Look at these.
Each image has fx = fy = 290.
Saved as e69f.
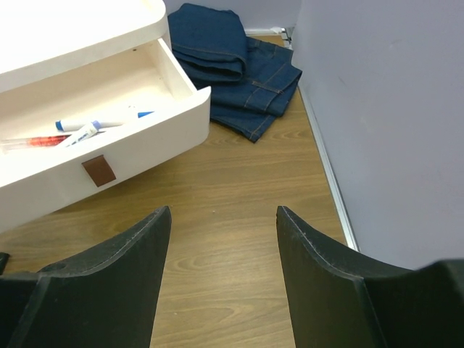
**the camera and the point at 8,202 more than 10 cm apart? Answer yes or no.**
Yes

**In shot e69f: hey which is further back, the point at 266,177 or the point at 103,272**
The point at 266,177 is more distant.

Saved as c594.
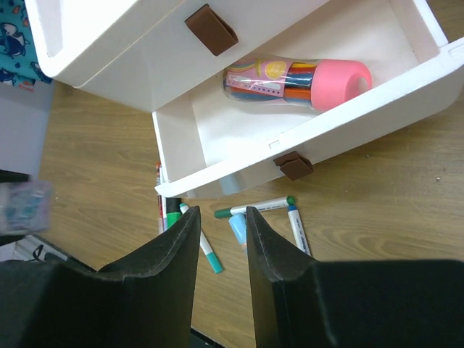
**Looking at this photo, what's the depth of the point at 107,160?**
I'd estimate 60.0 cm.

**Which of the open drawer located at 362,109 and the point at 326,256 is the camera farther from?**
Farther: the point at 326,256

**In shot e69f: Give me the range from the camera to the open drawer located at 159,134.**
It's 28.9 cm away.

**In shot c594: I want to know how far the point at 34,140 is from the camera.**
Somewhere near 79.2 cm.

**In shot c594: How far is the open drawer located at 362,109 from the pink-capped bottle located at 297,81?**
Looks like 7.0 cm.

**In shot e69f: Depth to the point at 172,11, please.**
64.4 cm, roughly.

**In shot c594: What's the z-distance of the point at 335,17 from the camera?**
26.5 cm.

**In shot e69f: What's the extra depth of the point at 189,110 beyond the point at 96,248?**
Looks like 19.3 cm.

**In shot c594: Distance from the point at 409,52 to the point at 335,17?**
~7.6 cm

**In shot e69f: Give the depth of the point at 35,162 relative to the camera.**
It's roughly 24.2 cm from the lens.

